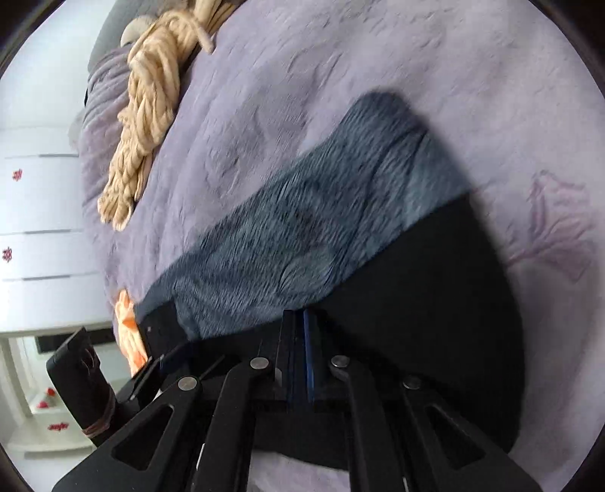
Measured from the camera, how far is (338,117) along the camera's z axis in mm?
104

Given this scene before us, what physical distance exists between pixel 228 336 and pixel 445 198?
0.170 metres

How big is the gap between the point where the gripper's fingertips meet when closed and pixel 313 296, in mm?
19

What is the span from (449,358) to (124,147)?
0.798m

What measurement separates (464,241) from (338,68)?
0.111 m

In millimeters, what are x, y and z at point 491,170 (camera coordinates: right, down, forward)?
(79, -36, 67)

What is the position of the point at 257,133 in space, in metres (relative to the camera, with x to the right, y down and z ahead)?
(-0.027, -0.081, 0.136)

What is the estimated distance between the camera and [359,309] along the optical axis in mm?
107

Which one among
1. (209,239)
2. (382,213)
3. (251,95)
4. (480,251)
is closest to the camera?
(480,251)

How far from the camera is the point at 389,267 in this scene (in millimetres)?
98

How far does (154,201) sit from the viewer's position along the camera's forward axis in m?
0.309

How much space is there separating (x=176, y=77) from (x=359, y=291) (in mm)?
440

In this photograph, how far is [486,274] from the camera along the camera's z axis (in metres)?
0.071

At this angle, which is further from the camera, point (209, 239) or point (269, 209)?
point (209, 239)

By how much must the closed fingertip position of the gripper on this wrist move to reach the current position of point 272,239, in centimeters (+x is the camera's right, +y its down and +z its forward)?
(-1.6, -4.7, 0.3)

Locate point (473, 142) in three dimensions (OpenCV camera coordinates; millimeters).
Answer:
(74, -49, 70)

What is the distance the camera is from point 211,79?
0.201 meters

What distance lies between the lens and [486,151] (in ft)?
0.220

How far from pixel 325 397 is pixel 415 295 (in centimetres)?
5.6

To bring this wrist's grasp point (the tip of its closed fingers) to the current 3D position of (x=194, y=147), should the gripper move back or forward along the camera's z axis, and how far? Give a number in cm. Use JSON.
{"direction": "forward", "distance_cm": 7.1}

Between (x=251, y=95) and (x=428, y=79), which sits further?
(x=251, y=95)

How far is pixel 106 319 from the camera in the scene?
4.372ft

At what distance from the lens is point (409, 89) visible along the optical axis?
3.17 inches

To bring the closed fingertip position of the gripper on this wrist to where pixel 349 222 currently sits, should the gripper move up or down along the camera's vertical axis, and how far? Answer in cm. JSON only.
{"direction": "up", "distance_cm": 5.3}

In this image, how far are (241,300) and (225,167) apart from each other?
97mm

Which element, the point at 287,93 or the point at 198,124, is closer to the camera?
the point at 287,93

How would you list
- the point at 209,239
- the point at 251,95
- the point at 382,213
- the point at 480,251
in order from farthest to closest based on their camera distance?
the point at 209,239
the point at 251,95
the point at 382,213
the point at 480,251
